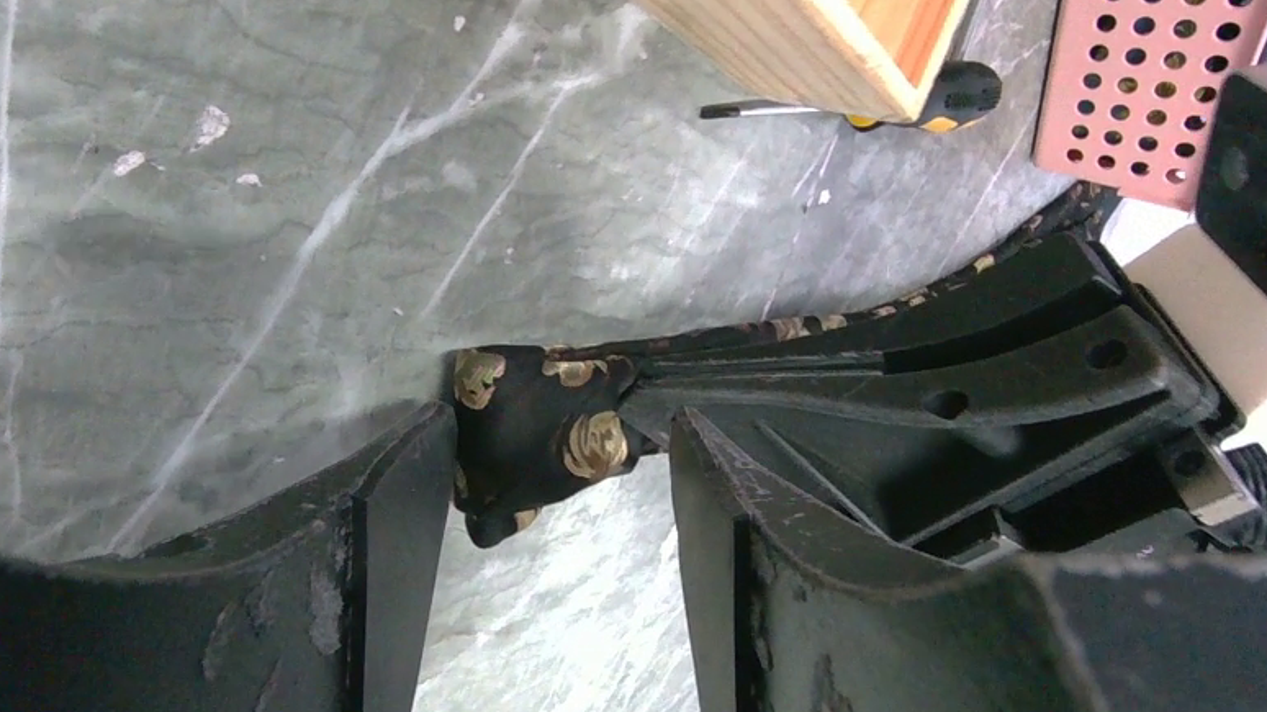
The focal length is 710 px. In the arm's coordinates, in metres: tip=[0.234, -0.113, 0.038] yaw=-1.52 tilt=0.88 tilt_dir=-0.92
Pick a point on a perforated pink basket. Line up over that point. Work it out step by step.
Perforated pink basket: at (1171, 2)
Spot straight below the gripper: (515, 392)
Error right in the image ≈ 0.347 m
Error up in the image ≈ 0.085 m
Image right, in the arm's axes = (cos(yaw), sin(yaw)) = (cos(-1.52), sin(-1.52)) = (0.051, -0.999)
Image up, in the arm's axes = (-sin(yaw), cos(yaw)) = (0.999, 0.051)
Move = error right * image right + error up * image up = 0.347 * (0.051, -0.999) + 0.085 * (0.999, 0.051) = (0.103, -0.342) m
Goal = tip + move = (0.234, -0.113) + (0.103, -0.342) = (0.337, -0.455) m
Distance to move = sqrt(0.103^2 + (-0.342)^2) = 0.357 m
Lined up before the move (within 0.02 m)? 0.357 >= 0.02, so no
